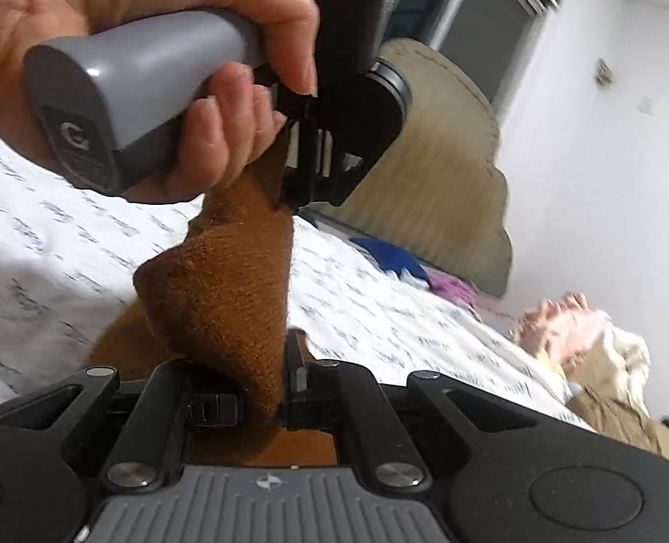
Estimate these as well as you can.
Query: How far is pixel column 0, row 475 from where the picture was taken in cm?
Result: About 5 centimeters.
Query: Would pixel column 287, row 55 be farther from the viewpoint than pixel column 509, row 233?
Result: No.
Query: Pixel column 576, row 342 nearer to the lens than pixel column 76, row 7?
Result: No.
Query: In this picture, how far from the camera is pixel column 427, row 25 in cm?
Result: About 165 centimeters.
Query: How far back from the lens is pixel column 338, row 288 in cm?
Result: About 66 centimeters.
